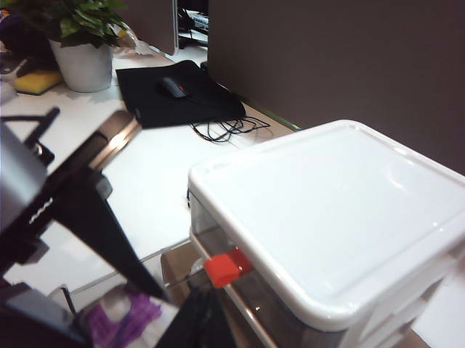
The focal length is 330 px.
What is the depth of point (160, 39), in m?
1.188
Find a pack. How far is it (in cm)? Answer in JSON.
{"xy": [124, 315], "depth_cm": 16.1}
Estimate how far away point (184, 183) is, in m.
0.608
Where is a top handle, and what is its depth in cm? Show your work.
Position in the image: (227, 267)
Edge pixels: (220, 254), (234, 279)
Size in the image = √((234 - 220)² + (279 - 254)²) = 29 px
Physical size ≈ 1.7 cm
Depth = focal length · physical size / size in the image = 330 · 1.7 / 29 = 19.3 cm
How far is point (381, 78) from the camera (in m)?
0.582
